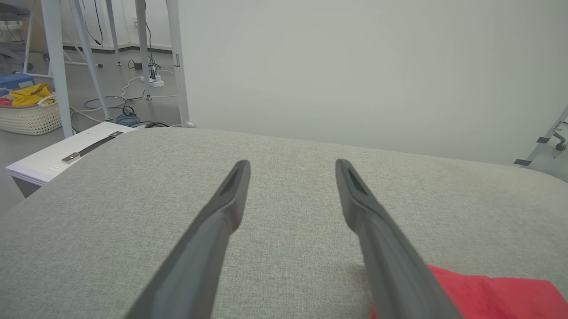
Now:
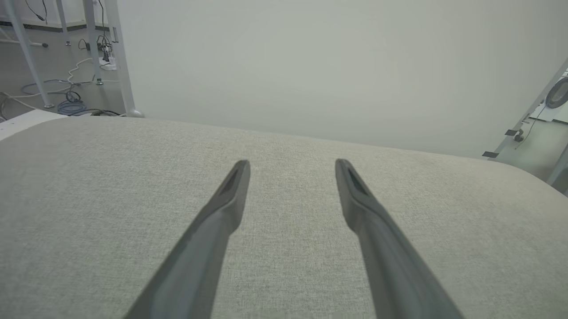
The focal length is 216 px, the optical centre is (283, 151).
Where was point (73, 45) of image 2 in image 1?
[123, 65]
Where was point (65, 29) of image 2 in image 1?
[117, 51]
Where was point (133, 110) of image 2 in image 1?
[187, 121]
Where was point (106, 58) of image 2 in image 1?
[153, 76]
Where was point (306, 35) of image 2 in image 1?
[339, 55]
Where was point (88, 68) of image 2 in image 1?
[138, 85]
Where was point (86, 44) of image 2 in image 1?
[135, 64]
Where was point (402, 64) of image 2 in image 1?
[428, 77]
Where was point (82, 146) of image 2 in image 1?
[168, 150]
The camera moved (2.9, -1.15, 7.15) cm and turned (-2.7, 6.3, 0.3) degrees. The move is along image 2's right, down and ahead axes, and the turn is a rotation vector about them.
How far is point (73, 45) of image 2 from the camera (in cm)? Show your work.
Match in image 1: (123, 65)
Lens distortion: too large to triangulate
Depth: about 183.3 cm
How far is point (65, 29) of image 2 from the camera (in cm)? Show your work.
Match in image 1: (117, 51)
Lens distortion: too large to triangulate
Depth: about 191.9 cm
